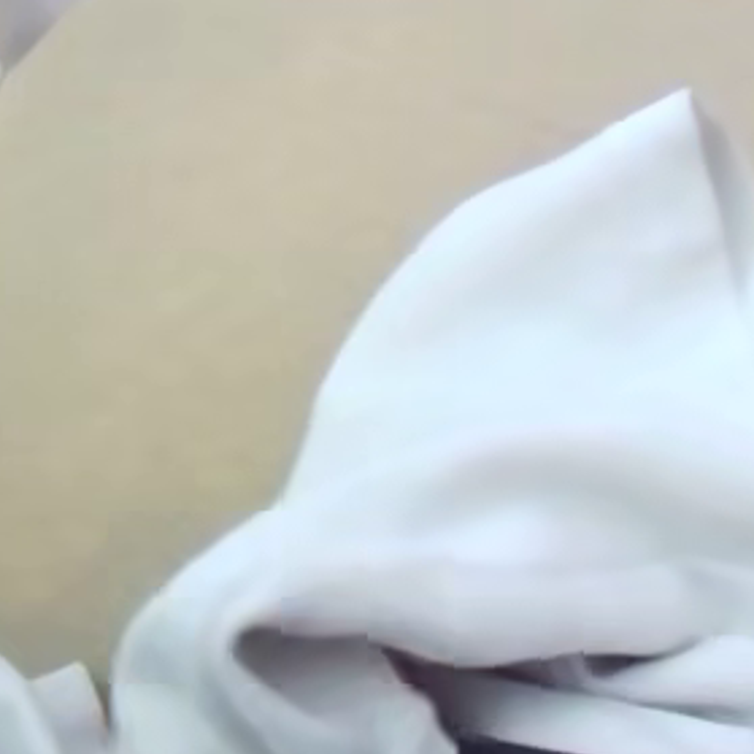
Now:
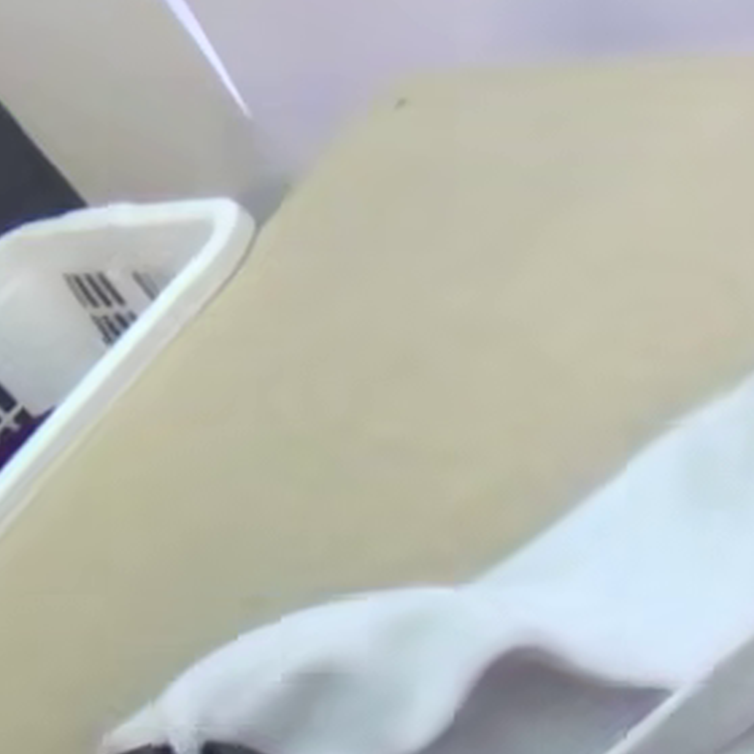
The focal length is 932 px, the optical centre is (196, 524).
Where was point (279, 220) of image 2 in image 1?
[25, 67]
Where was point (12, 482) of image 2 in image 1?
out of view
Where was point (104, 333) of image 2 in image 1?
out of view
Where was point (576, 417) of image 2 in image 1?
[266, 245]
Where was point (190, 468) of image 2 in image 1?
out of view
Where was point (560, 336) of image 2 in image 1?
[260, 171]
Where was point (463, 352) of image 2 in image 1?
[173, 188]
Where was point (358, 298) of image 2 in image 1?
[85, 141]
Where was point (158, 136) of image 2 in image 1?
out of view
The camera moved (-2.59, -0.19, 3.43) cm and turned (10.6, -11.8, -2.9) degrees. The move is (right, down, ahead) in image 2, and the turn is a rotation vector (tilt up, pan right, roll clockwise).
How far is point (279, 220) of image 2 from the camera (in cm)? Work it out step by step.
Match in image 1: (25, 67)
Lens distortion: too large to triangulate
Estimated depth ≈ 46.4 cm
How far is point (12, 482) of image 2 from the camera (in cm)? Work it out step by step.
Match in image 1: out of view, so can't triangulate
Estimated depth ≈ 41.9 cm
